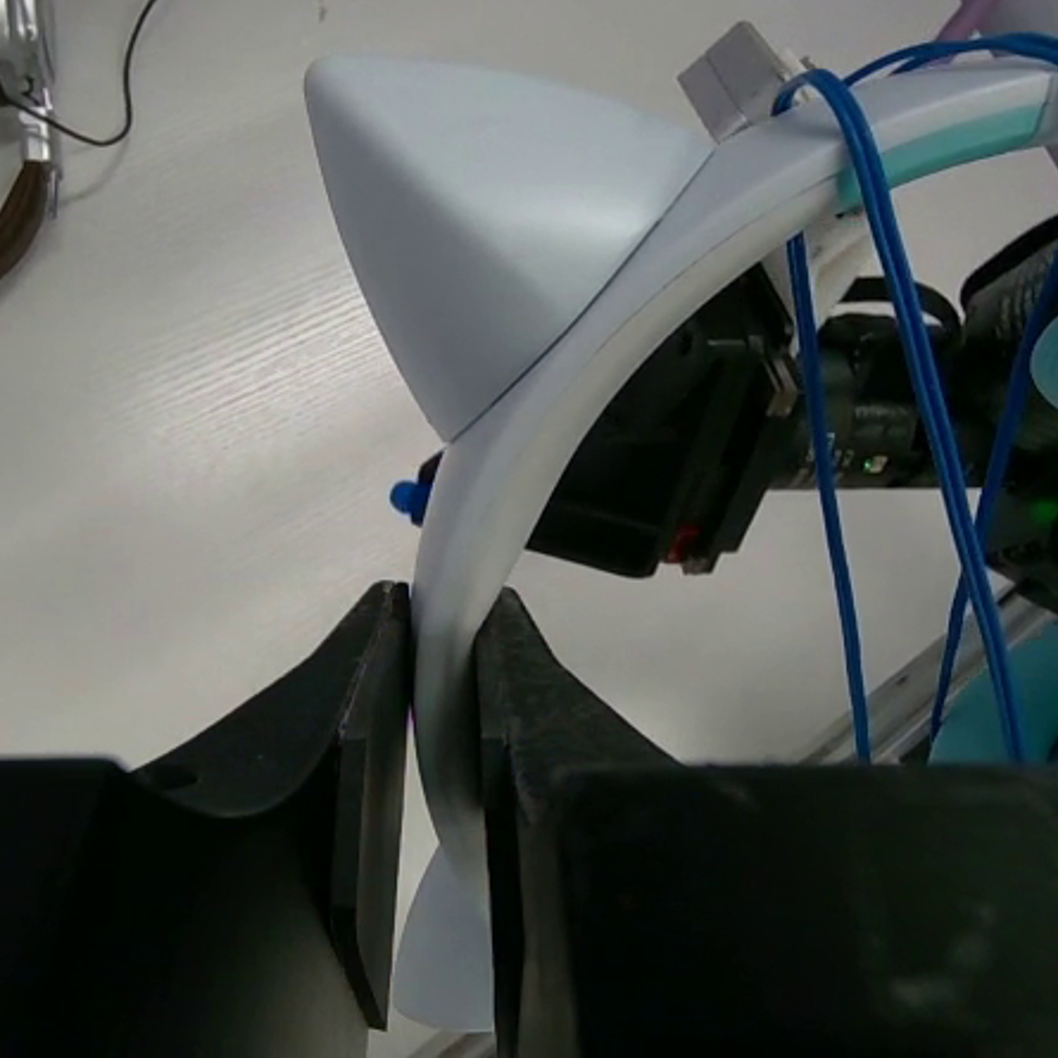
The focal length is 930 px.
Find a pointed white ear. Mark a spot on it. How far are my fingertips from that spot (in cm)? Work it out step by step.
Where the fingertips would meet: pixel (443, 602), depth ≈ 14.9 cm
Pointed white ear: pixel (490, 191), depth ≈ 10.6 cm
Ahead = object depth − fingertip depth = 10.6 − 14.9 = -4.3 cm
Right of the fingertips ≈ 0.7 cm
Down from the fingertips ≈ -5.1 cm
Total distance = √(ahead² + right² + down²) = √((-4.3)² + 0.7² + (-5.1)²) = 6.7 cm
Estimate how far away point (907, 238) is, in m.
0.62
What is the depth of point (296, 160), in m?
0.51
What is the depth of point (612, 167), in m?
0.11
